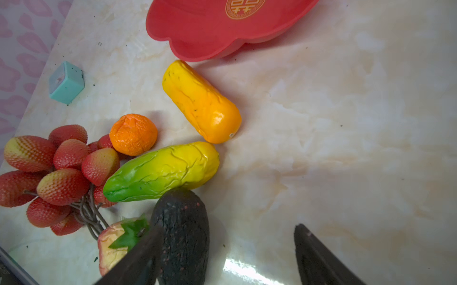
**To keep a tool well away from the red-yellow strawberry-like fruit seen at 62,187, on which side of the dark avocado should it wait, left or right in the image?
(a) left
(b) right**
b

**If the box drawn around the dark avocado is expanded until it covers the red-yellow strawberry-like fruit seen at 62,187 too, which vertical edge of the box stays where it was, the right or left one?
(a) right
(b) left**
a

